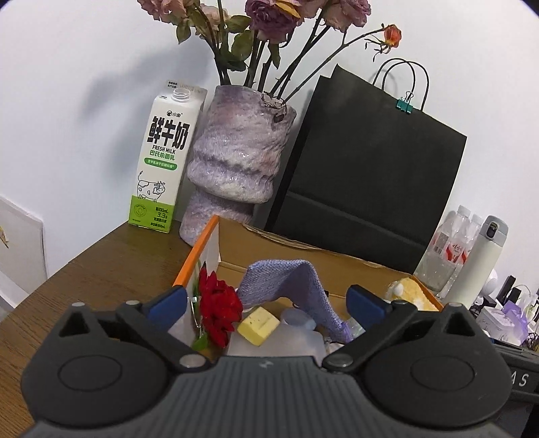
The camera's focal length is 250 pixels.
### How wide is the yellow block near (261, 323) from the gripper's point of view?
The width of the yellow block near (261, 323) is 2.1 centimetres.

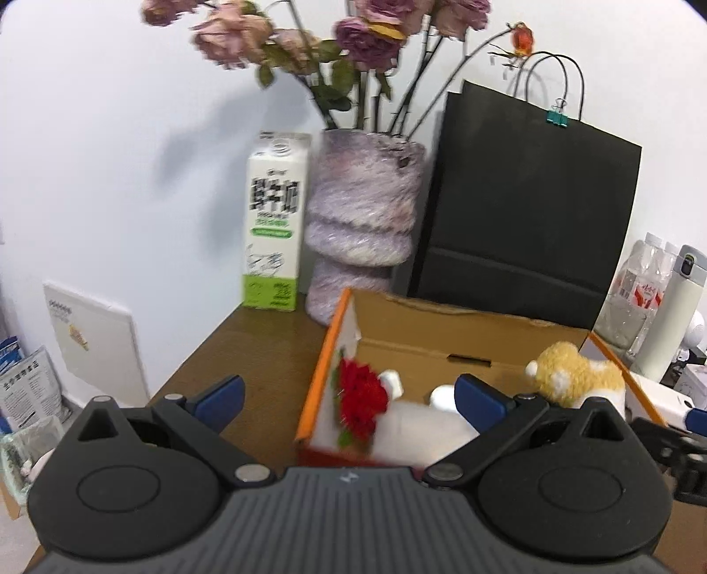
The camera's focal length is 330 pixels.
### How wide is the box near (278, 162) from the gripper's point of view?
The width of the box near (278, 162) is 7.3 centimetres.

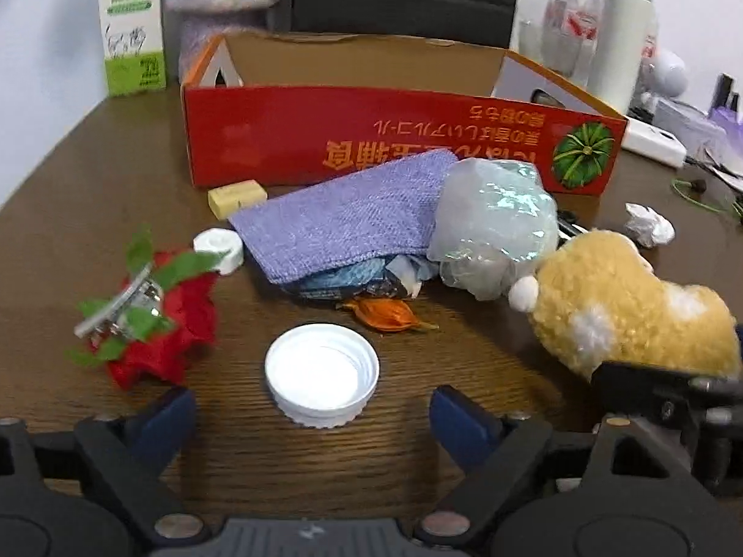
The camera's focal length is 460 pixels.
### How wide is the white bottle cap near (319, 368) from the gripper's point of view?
The width of the white bottle cap near (319, 368) is 4.1 centimetres.

